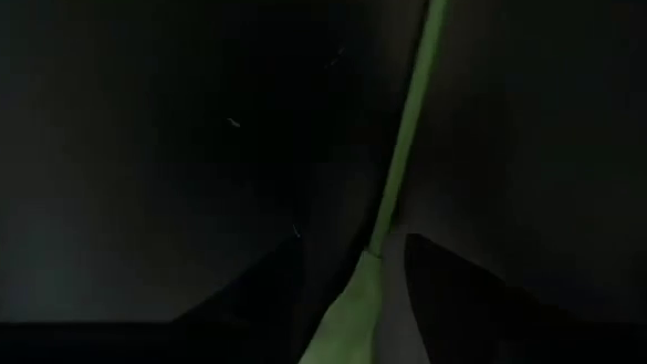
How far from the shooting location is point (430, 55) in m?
0.11

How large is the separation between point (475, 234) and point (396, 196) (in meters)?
0.03

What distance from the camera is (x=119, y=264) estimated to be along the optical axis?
0.454 ft

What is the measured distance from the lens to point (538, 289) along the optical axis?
0.459ft

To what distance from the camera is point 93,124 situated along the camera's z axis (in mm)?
116

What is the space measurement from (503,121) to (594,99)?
28mm

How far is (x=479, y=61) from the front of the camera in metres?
0.11

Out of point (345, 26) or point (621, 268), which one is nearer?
point (345, 26)

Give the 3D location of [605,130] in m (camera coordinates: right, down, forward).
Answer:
(0.092, -0.017, 0.114)

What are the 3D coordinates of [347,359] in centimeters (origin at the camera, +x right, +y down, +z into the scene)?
(1.0, 7.1, 14.1)

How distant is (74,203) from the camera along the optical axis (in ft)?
0.42

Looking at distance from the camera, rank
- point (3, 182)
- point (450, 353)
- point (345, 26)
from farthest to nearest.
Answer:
point (3, 182)
point (345, 26)
point (450, 353)

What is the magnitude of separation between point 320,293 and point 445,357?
0.228ft

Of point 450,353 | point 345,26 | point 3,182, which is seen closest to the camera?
point 450,353

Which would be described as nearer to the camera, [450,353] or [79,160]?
[450,353]

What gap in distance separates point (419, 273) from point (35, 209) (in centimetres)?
13.4

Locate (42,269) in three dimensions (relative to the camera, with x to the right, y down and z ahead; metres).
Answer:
(-0.110, 0.034, 0.140)

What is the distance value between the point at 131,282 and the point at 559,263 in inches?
6.60

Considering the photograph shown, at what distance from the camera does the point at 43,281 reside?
143 millimetres

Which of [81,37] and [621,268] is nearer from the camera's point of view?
[81,37]

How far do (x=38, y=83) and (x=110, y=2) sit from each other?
35mm

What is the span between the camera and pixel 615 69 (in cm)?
10.6

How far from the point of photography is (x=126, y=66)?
0.11 meters
